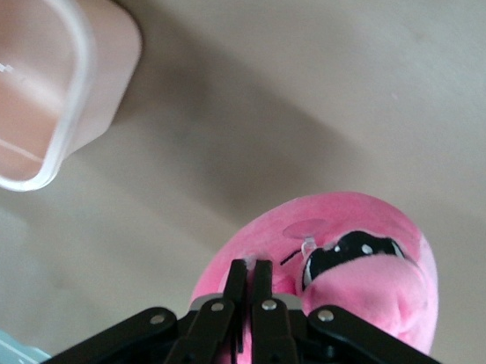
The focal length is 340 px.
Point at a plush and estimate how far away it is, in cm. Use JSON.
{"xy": [345, 250], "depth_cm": 15.4}
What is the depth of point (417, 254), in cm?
16.3
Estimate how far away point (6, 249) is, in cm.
63.8
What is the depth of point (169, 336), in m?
0.108
